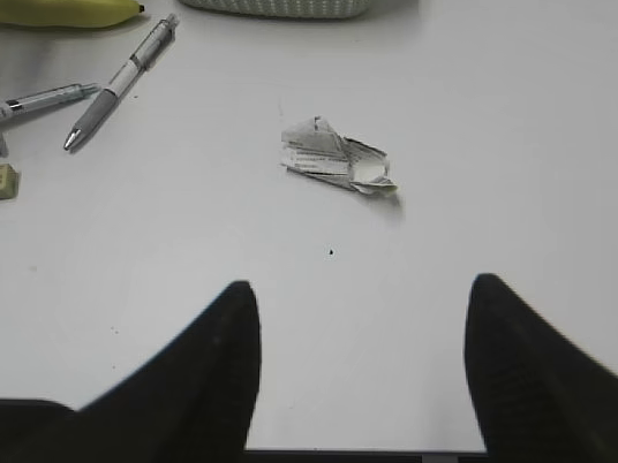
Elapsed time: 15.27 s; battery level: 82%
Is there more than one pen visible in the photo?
Yes, more than one pen is visible.
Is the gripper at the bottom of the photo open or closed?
The gripper is open.
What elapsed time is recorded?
The recorded elapsed time is 15.27 s.
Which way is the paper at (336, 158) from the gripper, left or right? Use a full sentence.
Horizontally, the paper at (336, 158) is offset from the gripper to the left.
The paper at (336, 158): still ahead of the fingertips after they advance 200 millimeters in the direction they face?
Yes.
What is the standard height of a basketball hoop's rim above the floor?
10 feet (about 3.05 metres)
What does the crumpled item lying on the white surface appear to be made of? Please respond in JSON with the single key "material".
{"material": "paper"}
